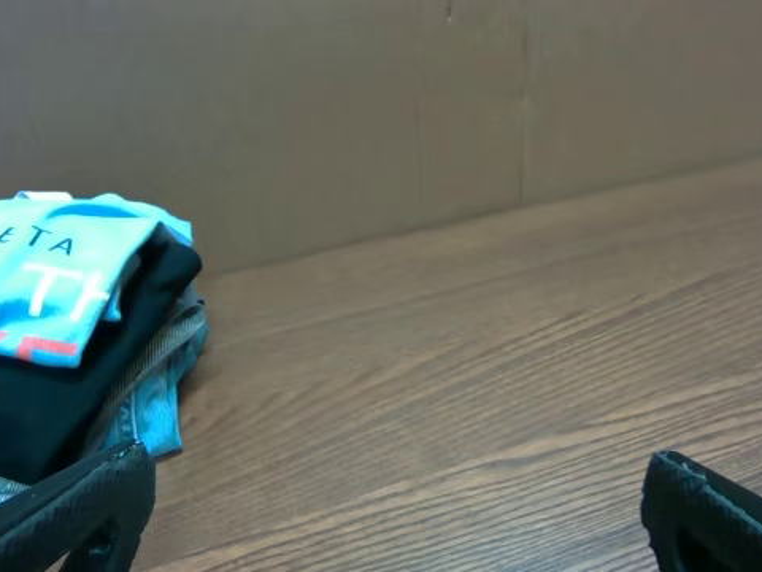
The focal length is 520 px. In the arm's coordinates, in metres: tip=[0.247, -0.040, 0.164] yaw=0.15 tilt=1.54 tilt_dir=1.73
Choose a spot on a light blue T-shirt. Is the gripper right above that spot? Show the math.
Light blue T-shirt: at (13, 267)
Where the gripper would land: below the picture
Offset right in the picture ≈ -0.223 m
Offset up in the picture ≈ 0.189 m
Picture right, in the arm's axes = (cos(yaw), sin(yaw)) = (cos(0.15), sin(0.15)) = (0.989, 0.149)
Picture up, in the arm's axes = (-sin(yaw), cos(yaw)) = (-0.149, 0.989)
Move = offset right · picture right + offset up · picture up = -0.223 · (0.989, 0.149) + 0.189 · (-0.149, 0.989) = (-0.249, 0.154) m
New position = tip + move = (0.247, -0.040) + (-0.249, 0.154) = (-0.002, 0.114) m
Length of the move = √((-0.249)² + 0.154²) = 0.293 m
Lined up (within 0.02 m)? 0.293 ≥ 0.02, so no
